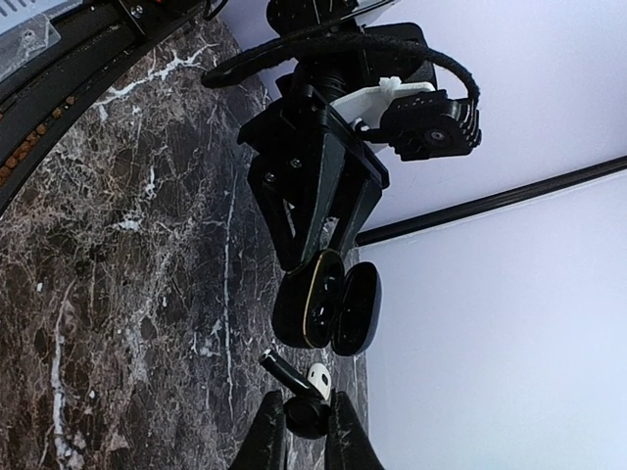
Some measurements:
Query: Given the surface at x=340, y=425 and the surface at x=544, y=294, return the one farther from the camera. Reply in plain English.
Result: In this photo, of the surface at x=340, y=425 and the surface at x=544, y=294, the more distant one is the surface at x=544, y=294.
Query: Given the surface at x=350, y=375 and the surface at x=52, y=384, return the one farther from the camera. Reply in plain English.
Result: In this photo, of the surface at x=350, y=375 and the surface at x=52, y=384, the more distant one is the surface at x=350, y=375.
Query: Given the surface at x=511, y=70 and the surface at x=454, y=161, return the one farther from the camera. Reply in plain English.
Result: In this photo, of the surface at x=511, y=70 and the surface at x=454, y=161, the more distant one is the surface at x=454, y=161.
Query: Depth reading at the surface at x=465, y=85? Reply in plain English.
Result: The distance between the lens and the surface at x=465, y=85 is 15.2 centimeters.
